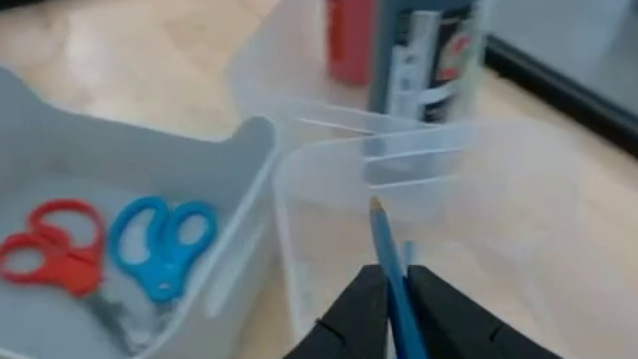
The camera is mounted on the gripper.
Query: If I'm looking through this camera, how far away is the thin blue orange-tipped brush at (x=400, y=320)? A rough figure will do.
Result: 0.08 m
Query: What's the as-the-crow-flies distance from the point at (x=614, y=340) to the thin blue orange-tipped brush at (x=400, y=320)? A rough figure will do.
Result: 0.20 m
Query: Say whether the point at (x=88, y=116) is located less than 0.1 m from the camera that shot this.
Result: no
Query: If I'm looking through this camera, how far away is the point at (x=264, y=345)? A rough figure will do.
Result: 0.23 m
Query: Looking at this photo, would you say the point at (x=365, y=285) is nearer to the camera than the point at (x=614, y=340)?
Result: yes
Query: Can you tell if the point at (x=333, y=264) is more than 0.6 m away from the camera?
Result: no
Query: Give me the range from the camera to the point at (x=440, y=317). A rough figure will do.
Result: 0.08 m
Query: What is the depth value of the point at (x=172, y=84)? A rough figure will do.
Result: 0.39 m
